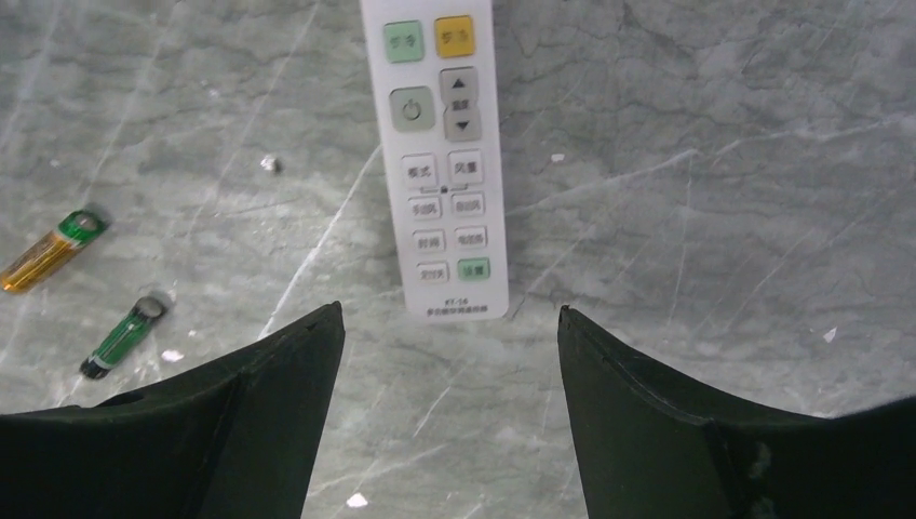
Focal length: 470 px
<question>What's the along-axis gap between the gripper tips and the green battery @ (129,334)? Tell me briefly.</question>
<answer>The green battery @ (129,334): 0.010 meters.</answer>
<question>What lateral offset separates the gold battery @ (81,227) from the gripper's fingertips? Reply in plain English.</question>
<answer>0.129 meters to the left to line up with the gold battery @ (81,227).</answer>
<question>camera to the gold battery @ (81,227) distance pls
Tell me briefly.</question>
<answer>Around 0.162 meters.</answer>
